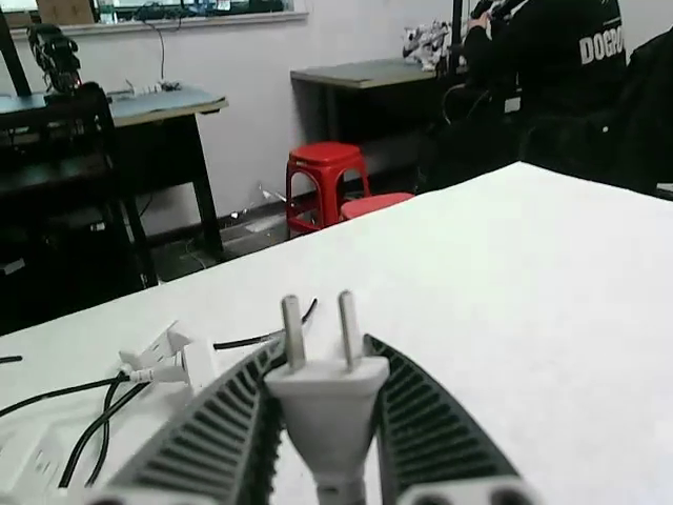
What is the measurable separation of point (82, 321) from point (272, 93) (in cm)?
204.4

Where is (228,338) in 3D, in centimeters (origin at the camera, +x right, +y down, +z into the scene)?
(-9.1, 7.1, 39.5)

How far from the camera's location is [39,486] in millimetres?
261

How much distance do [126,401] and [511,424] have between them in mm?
251

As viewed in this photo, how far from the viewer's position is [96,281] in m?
1.45

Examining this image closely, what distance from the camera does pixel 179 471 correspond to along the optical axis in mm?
78

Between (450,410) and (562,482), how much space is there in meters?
0.21

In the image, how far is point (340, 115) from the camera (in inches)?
92.07

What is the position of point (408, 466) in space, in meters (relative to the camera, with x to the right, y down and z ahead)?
(0.012, 0.037, 0.082)

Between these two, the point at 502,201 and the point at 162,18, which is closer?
the point at 502,201

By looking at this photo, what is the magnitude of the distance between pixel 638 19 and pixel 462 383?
2438 mm

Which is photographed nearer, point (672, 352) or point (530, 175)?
point (672, 352)

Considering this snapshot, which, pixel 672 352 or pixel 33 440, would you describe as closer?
pixel 33 440

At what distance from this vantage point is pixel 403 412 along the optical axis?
0.10 meters

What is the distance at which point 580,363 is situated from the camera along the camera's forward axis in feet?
1.10

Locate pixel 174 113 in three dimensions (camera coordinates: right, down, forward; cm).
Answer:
(-53.0, -45.4, 154.1)

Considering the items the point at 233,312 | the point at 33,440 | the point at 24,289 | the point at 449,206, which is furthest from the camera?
the point at 24,289

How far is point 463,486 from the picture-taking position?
77 mm

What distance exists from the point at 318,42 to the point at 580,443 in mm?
2381

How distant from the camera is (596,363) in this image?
0.33 metres

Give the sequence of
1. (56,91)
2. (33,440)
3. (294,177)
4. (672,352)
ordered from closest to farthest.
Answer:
(33,440), (672,352), (56,91), (294,177)

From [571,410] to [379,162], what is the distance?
2.35 metres

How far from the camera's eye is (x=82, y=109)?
1.05 metres
